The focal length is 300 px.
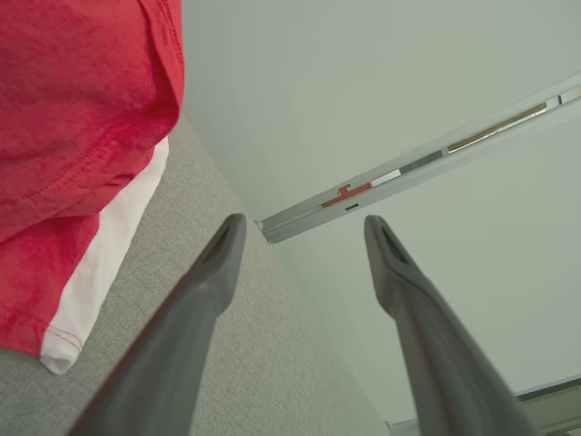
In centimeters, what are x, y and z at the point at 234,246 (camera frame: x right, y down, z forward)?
(-1.7, 0.9, 9.1)

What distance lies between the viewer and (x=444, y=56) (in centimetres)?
60.3

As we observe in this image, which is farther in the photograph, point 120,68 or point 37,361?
point 37,361

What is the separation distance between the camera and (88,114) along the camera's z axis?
0.450 feet

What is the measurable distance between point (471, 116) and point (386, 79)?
21.3cm

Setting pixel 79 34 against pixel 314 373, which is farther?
pixel 314 373

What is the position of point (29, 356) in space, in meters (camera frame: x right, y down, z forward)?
(-0.139, 0.074, 0.155)

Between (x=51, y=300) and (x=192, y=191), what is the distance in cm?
19.9

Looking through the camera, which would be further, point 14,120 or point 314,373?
point 314,373

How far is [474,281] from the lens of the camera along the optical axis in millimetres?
835

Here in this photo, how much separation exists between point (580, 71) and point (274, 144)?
2.250ft

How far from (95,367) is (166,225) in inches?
5.22

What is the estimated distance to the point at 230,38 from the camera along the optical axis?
0.635m

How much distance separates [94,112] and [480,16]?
73.1 centimetres

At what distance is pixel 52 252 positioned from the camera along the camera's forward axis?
0.177 metres

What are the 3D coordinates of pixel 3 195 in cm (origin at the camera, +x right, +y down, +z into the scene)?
(-13.5, -1.0, 13.6)

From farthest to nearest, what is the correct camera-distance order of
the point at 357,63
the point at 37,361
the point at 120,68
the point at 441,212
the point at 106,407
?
the point at 441,212, the point at 357,63, the point at 37,361, the point at 120,68, the point at 106,407

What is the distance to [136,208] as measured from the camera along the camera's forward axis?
232mm

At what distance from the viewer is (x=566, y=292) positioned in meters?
0.824

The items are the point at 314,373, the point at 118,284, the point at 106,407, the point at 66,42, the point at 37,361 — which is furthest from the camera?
the point at 314,373

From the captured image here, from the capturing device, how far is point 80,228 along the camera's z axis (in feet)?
0.623

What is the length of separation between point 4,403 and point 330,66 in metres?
0.693

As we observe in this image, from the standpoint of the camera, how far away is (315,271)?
0.874 meters
